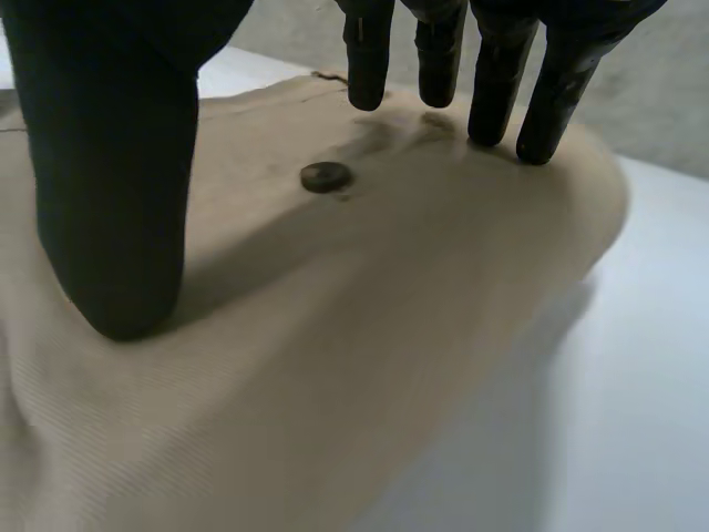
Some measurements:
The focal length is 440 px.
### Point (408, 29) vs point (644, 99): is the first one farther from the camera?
Yes

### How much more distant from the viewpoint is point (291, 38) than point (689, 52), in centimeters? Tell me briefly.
Behind point (689, 52), at a greater camera distance, sits point (291, 38), by 28.4 cm.

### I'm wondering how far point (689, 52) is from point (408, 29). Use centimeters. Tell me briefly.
Measured in 3D, the distance from point (408, 29) to point (689, 52) is 33.5 cm.

